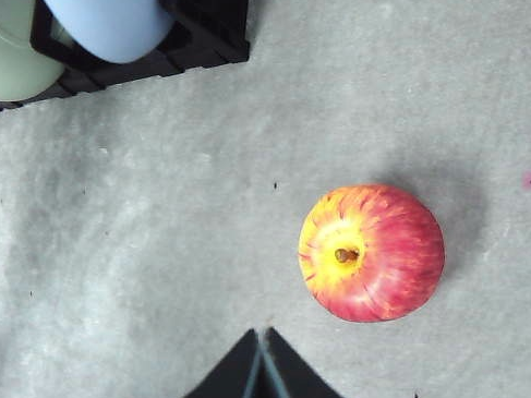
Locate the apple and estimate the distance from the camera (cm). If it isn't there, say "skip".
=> [372, 253], 23.5 centimeters
